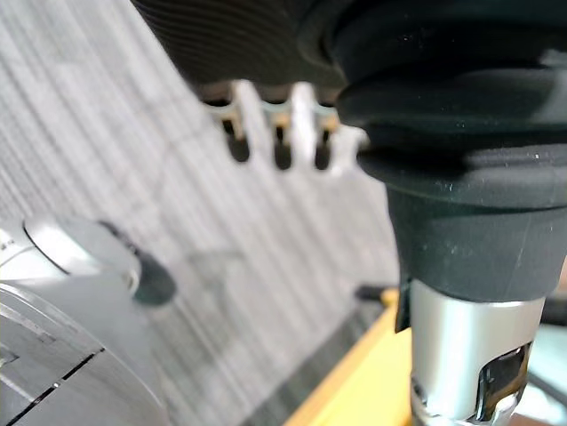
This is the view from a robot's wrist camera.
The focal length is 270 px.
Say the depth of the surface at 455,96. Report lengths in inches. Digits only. 1.8
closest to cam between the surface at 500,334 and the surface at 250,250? surface at 500,334
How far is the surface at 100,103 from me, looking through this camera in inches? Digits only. 20.5
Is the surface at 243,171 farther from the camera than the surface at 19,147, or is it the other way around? surface at 243,171
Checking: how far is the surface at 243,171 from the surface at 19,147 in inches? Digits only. 15.2
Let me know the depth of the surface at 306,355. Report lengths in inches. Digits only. 25.2
